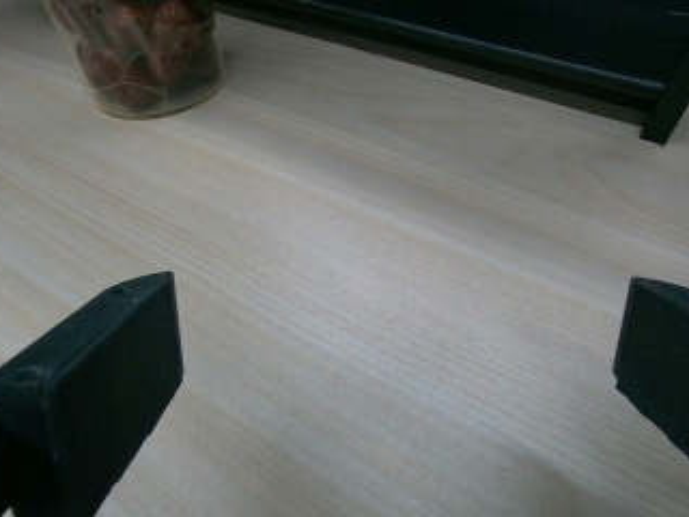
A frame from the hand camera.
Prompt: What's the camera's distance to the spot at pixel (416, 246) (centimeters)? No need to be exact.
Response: 15 centimeters

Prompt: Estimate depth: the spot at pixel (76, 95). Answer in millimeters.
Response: 226 millimeters

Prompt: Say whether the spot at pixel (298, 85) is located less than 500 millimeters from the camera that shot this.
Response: yes

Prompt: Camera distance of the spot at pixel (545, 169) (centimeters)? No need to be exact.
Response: 18 centimeters

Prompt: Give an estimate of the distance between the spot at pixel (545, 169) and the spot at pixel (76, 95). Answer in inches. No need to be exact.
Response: 9 inches

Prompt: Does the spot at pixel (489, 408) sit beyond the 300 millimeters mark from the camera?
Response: no

